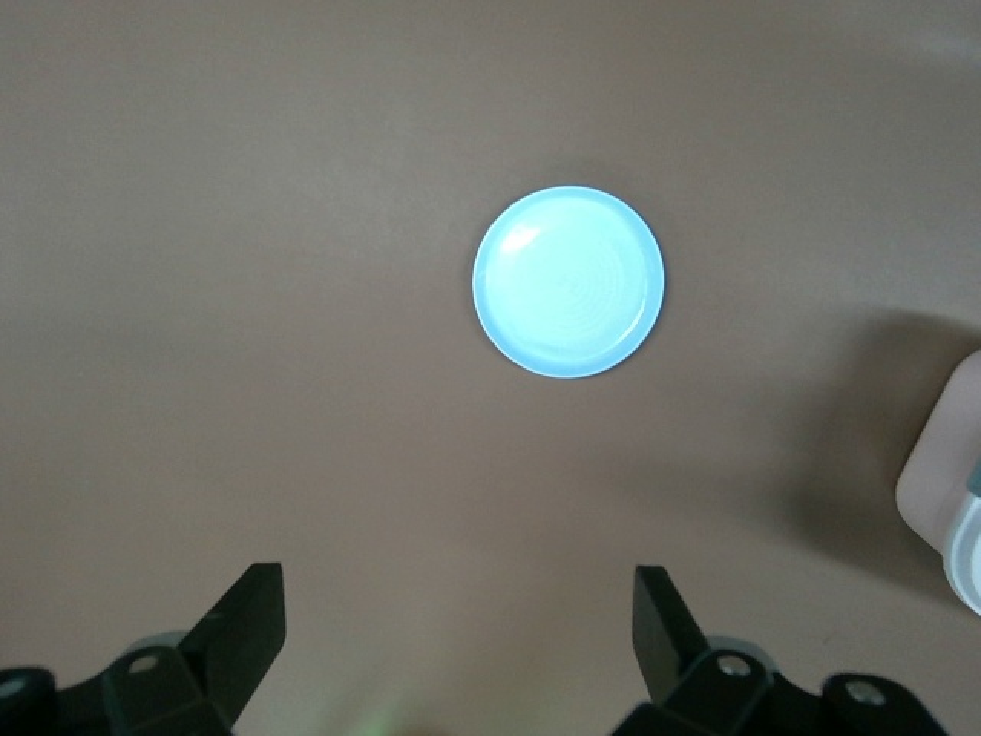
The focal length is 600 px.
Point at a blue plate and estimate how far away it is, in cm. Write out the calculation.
Pixel: (567, 282)
Opposite edges: (500, 349), (635, 214)
Size in pixels = √((635 − 500)² + (349 − 214)²) = 191 px
Actual size ≈ 18.5 cm
Distance from the camera = focal length × actual size ÷ size in pixels = 600 × 18.5 ÷ 191 = 58.1 cm
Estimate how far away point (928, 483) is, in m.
0.516
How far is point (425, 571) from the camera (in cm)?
66.7
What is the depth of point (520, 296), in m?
0.599
